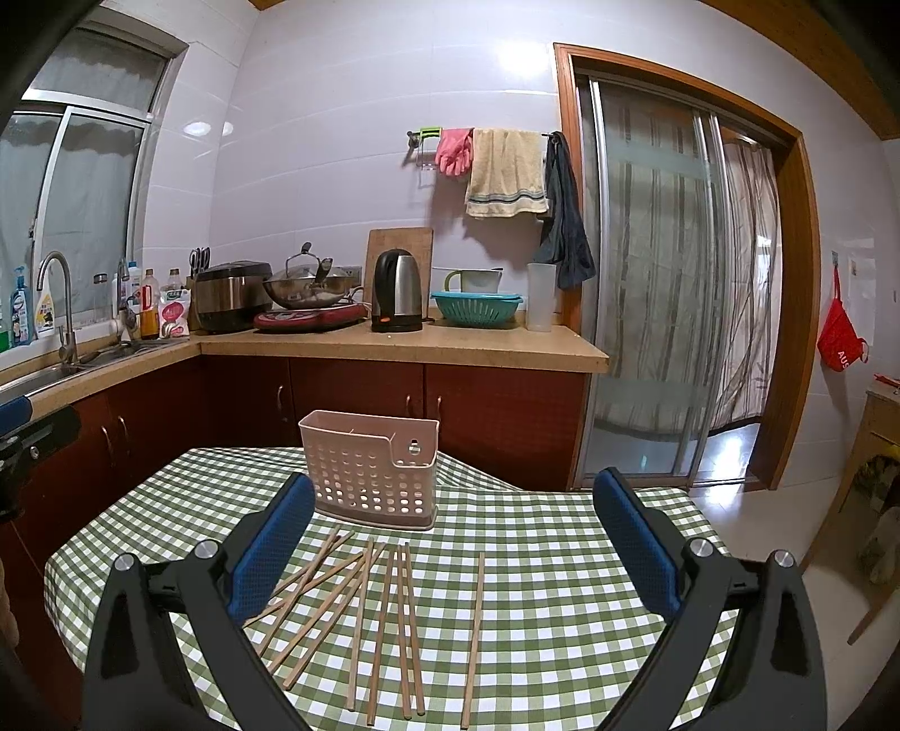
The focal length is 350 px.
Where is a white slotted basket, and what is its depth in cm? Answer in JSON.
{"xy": [370, 468], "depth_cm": 42.5}
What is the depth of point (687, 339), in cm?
142.5
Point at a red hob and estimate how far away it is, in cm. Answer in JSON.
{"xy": [329, 318], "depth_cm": 95.1}
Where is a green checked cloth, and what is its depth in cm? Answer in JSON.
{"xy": [567, 630], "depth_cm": 27.7}
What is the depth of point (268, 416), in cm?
88.6
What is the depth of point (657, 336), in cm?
145.9
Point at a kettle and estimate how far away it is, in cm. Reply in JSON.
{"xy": [395, 283], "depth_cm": 89.6}
